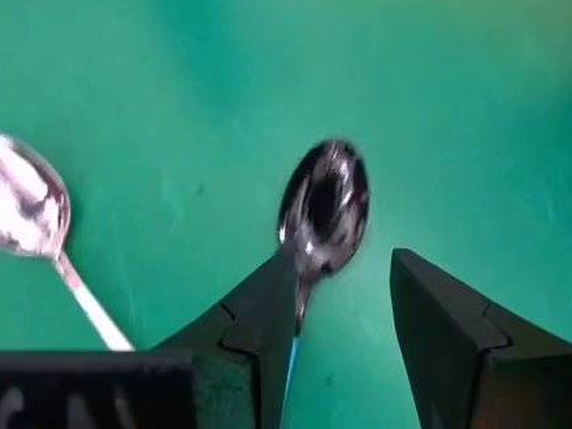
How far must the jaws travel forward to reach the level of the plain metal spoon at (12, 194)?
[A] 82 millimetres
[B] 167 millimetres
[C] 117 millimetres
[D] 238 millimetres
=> [A]
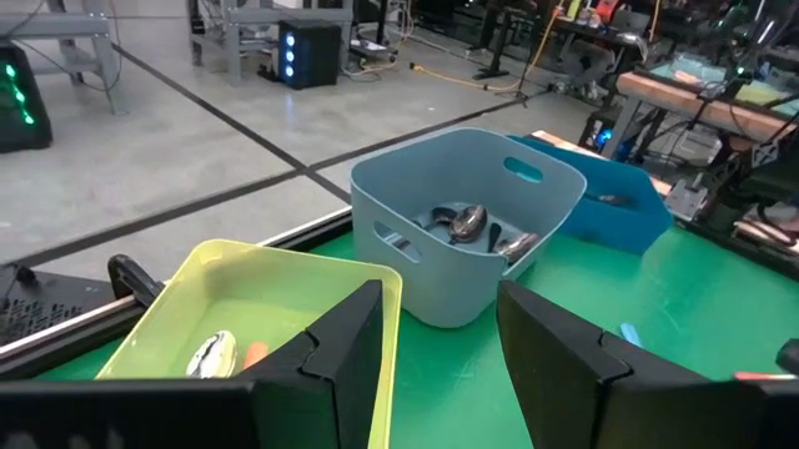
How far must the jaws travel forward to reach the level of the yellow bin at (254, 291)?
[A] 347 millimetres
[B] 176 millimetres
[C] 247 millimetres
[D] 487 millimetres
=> [C]
